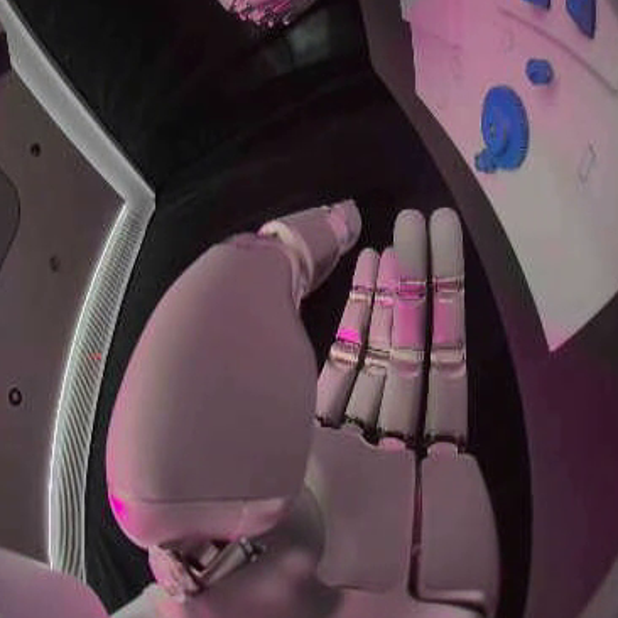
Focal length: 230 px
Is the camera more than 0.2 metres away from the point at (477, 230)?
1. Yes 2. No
1
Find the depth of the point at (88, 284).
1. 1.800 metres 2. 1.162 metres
2
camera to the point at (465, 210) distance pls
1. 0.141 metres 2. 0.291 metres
2
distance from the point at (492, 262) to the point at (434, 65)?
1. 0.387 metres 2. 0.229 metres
2
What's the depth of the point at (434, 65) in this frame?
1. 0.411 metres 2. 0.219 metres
2
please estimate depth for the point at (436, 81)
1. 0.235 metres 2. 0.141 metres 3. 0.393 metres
1
